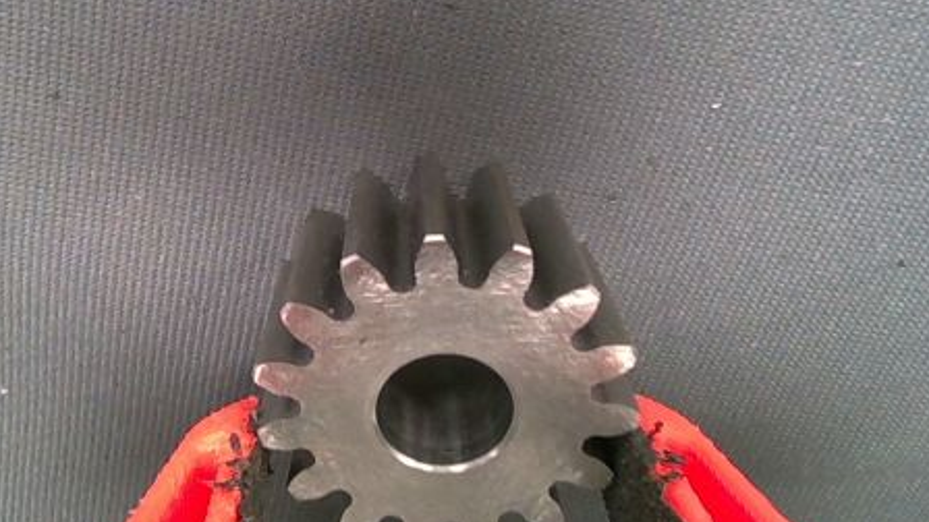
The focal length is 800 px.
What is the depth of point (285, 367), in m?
0.081
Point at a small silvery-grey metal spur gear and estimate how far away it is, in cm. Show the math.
Pixel: (446, 346)
Edge pixels: (257, 361), (630, 349)
Size in pixels = √((630 − 257)² + (361 − 349)²) = 373 px
Physical size ≈ 3.7 cm
Depth = focal length × physical size ÷ size in pixels = 800 × 3.7 ÷ 373 = 7.9 cm
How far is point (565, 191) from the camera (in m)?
0.103
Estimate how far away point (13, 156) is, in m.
0.103
